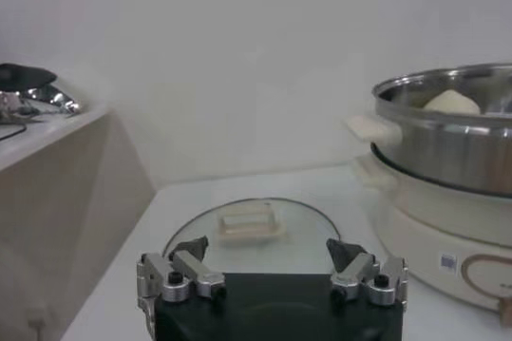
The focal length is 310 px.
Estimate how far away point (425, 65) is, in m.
0.622
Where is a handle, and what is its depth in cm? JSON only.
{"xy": [375, 130], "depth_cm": 34.0}
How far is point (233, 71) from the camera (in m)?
0.642
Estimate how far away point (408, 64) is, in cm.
62.3
